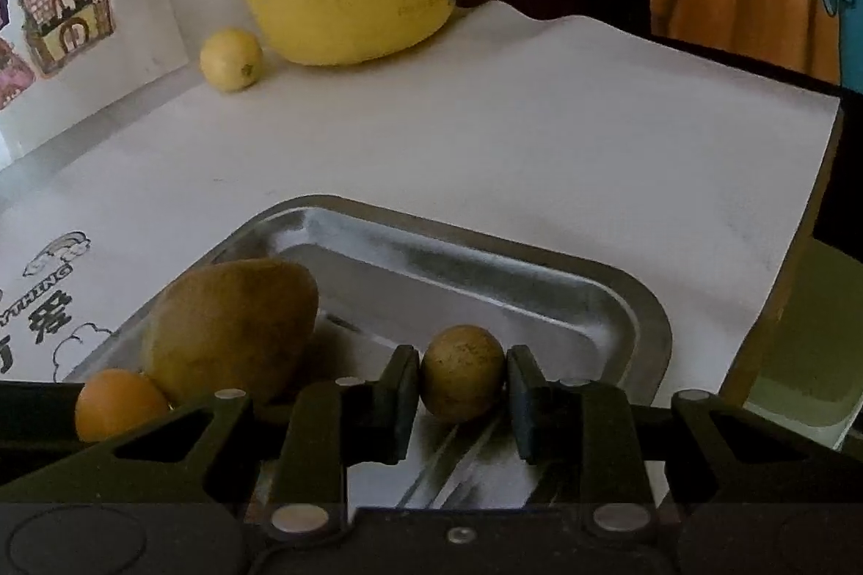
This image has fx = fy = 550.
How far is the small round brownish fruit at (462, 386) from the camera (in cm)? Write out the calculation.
Real span: about 2.6 cm
Edge pixels: (462, 324), (462, 424)
Apparent span = 424 - 324 = 100 px
Distance = focal length * real span / apparent span = 550 * 2.6 / 100 = 14.3 cm
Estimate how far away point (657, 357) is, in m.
0.152
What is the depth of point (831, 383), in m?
0.416
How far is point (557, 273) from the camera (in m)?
0.190
